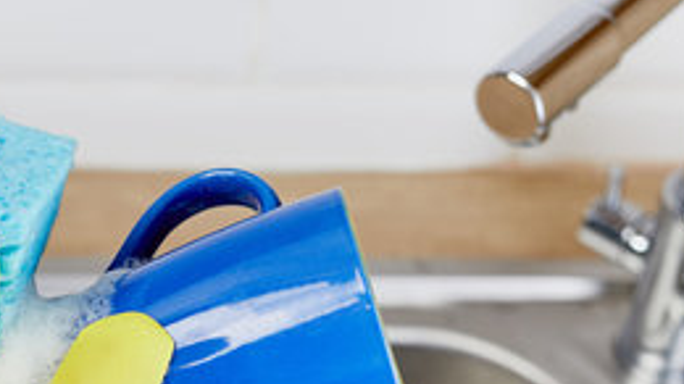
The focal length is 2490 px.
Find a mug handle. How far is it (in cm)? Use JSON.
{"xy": [190, 206], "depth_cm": 76.7}
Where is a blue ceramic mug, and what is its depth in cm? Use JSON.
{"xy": [256, 351], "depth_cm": 71.9}
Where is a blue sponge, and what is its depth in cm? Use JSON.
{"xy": [3, 230], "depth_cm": 73.8}
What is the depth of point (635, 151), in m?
1.087
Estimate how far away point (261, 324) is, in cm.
71.8
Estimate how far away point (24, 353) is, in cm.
76.0
